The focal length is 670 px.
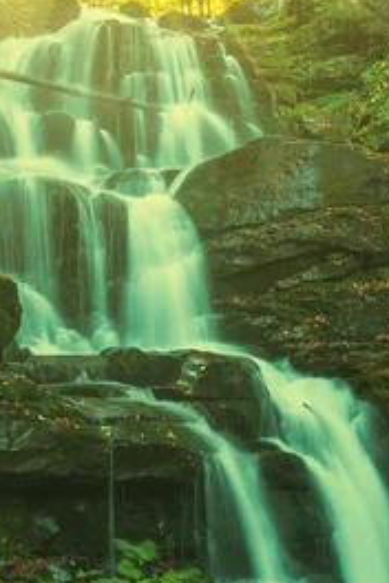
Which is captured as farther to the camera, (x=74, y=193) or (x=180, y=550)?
(x=74, y=193)

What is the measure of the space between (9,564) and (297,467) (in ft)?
12.1

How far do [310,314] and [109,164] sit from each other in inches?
250

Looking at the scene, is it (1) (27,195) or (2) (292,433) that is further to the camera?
(1) (27,195)

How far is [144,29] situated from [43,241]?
36.4 ft

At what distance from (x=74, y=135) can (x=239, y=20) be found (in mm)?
10289

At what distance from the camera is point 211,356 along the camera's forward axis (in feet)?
27.3

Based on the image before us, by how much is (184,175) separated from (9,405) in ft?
23.3

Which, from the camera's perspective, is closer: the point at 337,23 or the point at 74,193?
the point at 74,193

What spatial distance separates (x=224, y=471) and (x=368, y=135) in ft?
29.5

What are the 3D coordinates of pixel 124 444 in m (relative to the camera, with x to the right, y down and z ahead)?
(-0.67, 1.49, 6.29)

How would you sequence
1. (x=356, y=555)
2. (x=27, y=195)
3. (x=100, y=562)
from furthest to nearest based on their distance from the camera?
(x=27, y=195) → (x=356, y=555) → (x=100, y=562)

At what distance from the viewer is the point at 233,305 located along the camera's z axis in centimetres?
1059

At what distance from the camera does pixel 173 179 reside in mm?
12890

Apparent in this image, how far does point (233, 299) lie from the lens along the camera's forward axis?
1067 centimetres

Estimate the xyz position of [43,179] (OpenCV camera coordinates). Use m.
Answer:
(-2.56, -1.84, 11.39)

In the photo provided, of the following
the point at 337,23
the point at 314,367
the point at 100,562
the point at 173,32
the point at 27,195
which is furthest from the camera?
the point at 173,32

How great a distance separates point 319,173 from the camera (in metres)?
11.7

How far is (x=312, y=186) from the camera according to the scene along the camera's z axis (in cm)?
1151

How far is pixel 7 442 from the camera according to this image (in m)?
5.81

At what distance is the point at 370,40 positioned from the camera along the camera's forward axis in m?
17.1

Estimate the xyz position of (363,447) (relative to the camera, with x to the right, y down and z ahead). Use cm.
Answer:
(205, 192, 819)

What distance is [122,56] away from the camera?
1876cm
